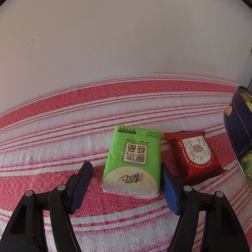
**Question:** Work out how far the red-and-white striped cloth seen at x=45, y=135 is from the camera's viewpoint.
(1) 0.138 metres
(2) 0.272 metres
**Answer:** (1)

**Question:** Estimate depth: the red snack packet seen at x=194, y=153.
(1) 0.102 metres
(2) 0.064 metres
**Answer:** (1)

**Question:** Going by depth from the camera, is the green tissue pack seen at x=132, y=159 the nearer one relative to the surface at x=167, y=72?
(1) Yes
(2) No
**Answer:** (1)

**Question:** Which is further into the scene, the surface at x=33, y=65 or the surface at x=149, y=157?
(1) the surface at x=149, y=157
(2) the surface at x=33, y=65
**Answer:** (2)

